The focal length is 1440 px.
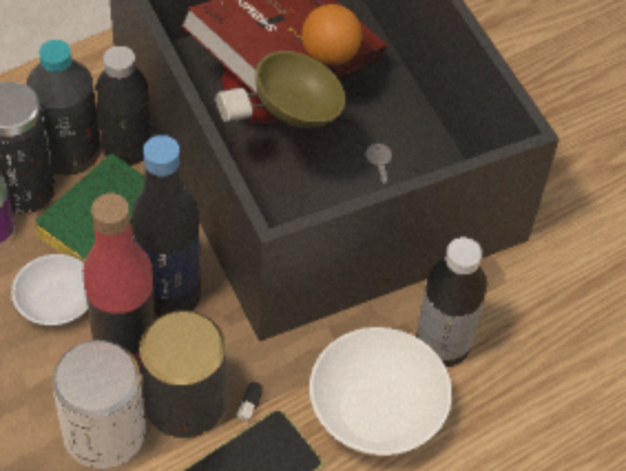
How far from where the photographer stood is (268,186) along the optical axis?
148.5 cm

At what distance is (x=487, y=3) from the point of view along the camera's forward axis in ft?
5.422

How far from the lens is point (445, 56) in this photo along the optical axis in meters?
1.476

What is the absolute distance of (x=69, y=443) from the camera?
50.37 inches

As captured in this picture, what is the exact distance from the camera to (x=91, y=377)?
1231mm

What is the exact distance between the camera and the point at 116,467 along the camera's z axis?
1.304 meters

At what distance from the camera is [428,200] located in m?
1.309

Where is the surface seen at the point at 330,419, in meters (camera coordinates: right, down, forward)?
(0.016, 0.168, 1.324)

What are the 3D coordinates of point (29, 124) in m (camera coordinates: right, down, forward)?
(-0.265, -0.104, 1.349)

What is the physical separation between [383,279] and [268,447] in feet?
0.662

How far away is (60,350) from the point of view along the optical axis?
136.9 cm

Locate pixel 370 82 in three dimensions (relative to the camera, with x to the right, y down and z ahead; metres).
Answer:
(0.063, -0.167, 1.571)

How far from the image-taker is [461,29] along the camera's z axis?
1.418 m
